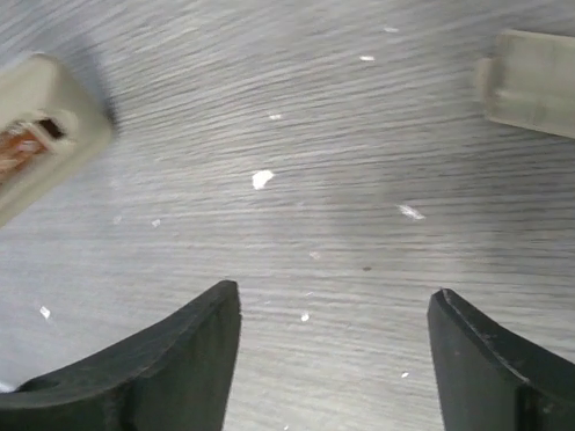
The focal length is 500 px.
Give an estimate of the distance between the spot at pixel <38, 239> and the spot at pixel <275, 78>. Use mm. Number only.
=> 250
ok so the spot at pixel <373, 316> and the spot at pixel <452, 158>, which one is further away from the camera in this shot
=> spot at pixel <373, 316>
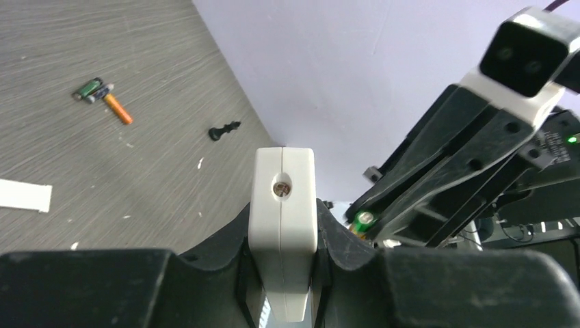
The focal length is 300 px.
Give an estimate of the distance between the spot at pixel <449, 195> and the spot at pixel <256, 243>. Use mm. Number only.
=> 158
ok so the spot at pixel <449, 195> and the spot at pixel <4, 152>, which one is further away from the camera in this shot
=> spot at pixel <4, 152>
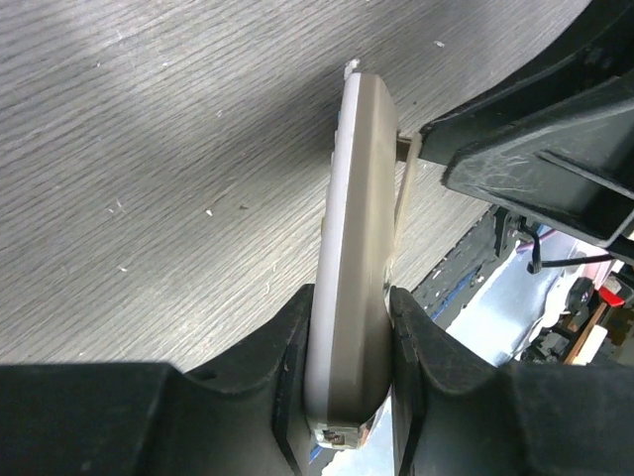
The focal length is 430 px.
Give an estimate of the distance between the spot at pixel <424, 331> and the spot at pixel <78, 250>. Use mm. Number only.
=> 106
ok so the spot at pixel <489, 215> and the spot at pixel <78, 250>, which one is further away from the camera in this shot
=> spot at pixel <489, 215>
